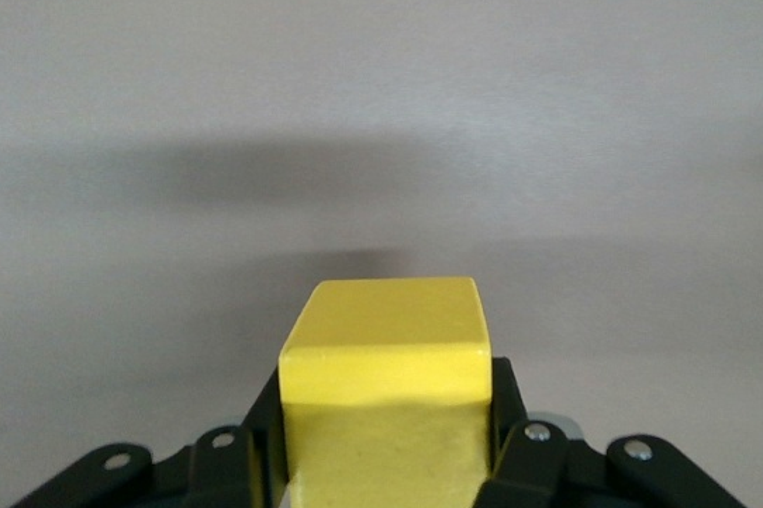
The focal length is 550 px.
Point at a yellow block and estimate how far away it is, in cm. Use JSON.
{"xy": [385, 359], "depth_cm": 12.5}
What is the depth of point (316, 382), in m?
0.12
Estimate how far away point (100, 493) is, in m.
0.10
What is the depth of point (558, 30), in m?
0.24
